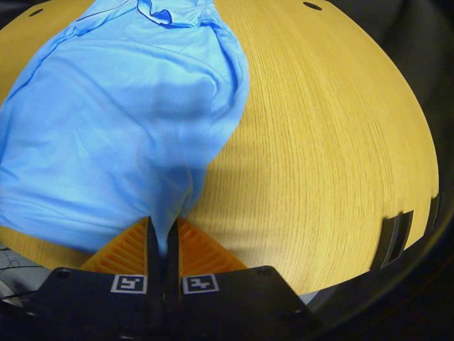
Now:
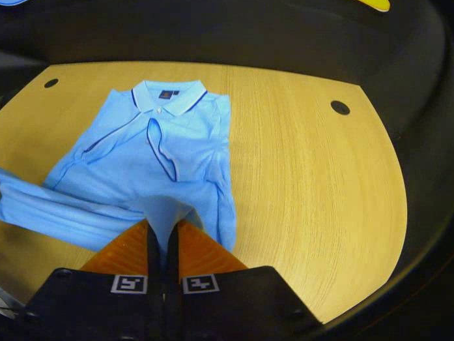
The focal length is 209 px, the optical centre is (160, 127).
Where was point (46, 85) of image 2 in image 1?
[31, 14]
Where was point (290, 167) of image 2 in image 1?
[279, 30]
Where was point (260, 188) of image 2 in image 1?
[256, 38]
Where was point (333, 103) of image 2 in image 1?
[305, 3]
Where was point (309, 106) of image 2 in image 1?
[290, 9]
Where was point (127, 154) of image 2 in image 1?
[121, 27]
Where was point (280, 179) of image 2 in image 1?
[272, 35]
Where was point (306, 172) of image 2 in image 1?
[295, 35]
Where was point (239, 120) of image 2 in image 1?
[222, 6]
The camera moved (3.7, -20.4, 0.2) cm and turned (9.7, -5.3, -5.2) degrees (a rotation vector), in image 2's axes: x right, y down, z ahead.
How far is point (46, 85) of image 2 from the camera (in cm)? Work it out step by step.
Match in image 1: (31, 14)
Lens distortion: too large to triangulate
Depth ≈ 64.5 cm
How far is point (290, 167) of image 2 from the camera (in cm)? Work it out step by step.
Match in image 1: (279, 30)
Lens distortion: too large to triangulate
Depth ≈ 30.3 cm
